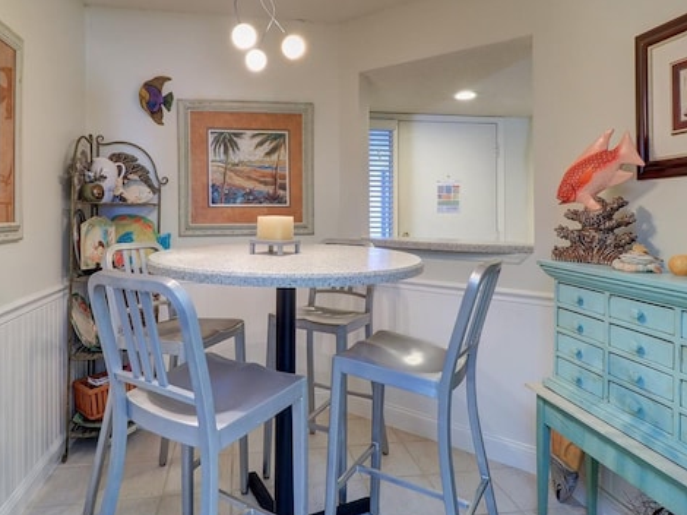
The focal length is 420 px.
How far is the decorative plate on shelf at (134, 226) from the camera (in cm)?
239.3
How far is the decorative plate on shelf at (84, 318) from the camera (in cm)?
214.1
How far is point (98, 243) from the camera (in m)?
2.160
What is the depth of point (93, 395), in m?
2.105
